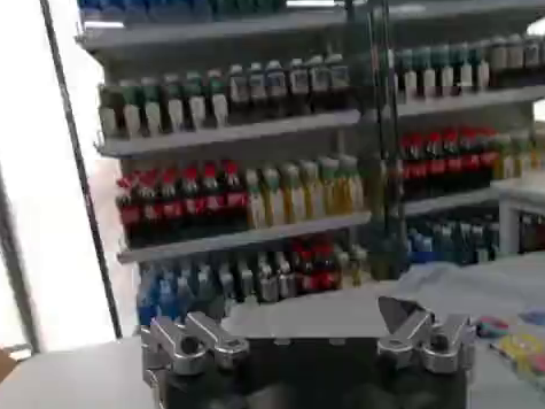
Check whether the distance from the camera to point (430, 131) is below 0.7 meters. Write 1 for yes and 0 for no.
0

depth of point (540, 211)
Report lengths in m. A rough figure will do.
approx. 1.11 meters

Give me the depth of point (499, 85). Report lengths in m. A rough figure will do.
approx. 1.44 meters

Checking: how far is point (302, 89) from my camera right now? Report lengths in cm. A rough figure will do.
approx. 133 centimeters

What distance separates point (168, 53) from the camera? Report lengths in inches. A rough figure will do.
approx. 57 inches

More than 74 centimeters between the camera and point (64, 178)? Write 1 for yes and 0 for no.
1

